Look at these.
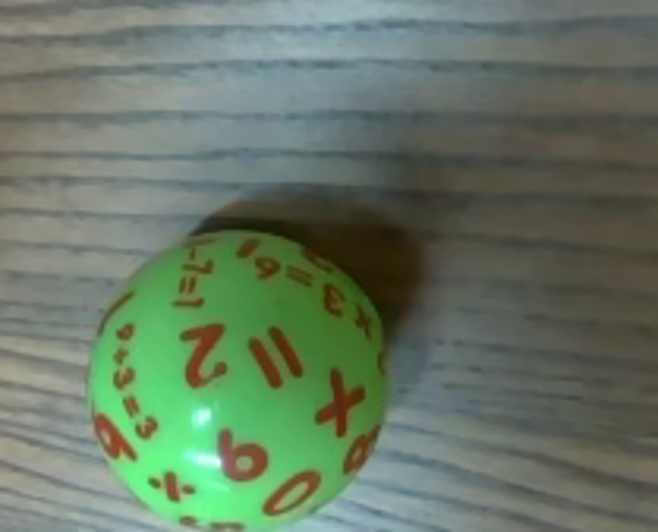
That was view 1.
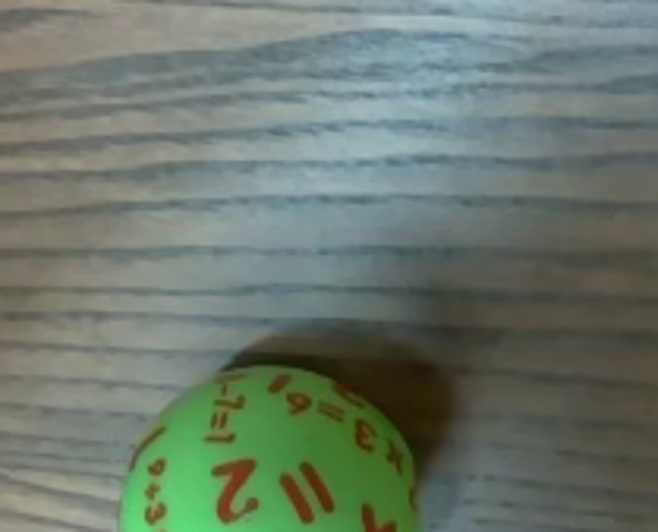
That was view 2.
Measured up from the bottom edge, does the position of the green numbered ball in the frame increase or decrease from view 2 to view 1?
Increase
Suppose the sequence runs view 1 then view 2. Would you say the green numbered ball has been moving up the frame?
No
